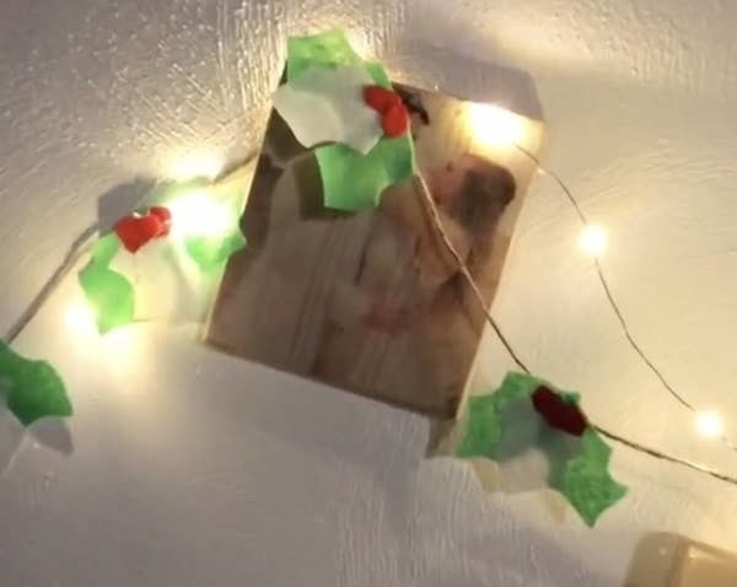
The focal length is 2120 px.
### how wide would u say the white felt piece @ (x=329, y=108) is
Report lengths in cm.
4.4 cm

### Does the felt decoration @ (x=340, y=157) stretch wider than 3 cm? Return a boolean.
true

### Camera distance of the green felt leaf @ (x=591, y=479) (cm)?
113.9 cm

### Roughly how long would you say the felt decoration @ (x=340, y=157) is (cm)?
9.3 cm

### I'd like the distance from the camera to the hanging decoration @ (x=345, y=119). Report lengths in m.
1.118 m

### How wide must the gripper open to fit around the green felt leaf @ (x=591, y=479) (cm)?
3.3 cm

